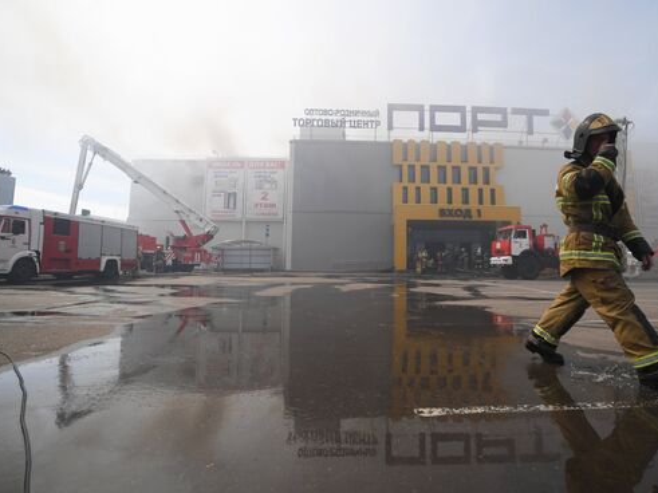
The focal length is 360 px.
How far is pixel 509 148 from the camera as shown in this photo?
102ft

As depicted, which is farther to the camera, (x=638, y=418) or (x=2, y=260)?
(x=2, y=260)

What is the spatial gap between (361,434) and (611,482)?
112cm

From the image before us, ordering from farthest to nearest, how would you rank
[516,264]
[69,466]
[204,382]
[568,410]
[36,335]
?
[516,264]
[36,335]
[204,382]
[568,410]
[69,466]

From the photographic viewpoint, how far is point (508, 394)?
2.37 meters

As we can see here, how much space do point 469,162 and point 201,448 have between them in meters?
32.3

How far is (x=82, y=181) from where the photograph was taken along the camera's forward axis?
2227 cm

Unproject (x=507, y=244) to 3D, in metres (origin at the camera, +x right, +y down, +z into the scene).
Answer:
(9.05, -0.10, 17.09)

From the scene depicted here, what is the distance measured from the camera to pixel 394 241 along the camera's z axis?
28035 mm

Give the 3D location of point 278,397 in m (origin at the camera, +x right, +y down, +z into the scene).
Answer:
(-0.33, 1.03, 2.47)

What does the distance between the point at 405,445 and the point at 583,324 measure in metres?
4.66

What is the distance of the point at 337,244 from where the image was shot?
2999 cm

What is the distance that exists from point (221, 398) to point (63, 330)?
11.0 ft

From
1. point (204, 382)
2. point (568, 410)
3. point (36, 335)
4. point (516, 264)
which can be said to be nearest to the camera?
point (568, 410)

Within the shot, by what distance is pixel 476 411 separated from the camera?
2.11 metres

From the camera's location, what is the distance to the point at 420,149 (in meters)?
30.4

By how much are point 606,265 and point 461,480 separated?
209 cm

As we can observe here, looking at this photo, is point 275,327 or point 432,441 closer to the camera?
point 432,441

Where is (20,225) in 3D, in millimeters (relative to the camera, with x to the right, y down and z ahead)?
(-9961, -680, 12686)

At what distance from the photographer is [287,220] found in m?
32.9

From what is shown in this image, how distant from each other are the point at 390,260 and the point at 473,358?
26689 millimetres

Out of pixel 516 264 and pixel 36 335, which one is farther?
pixel 516 264

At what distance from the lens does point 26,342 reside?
4034 mm
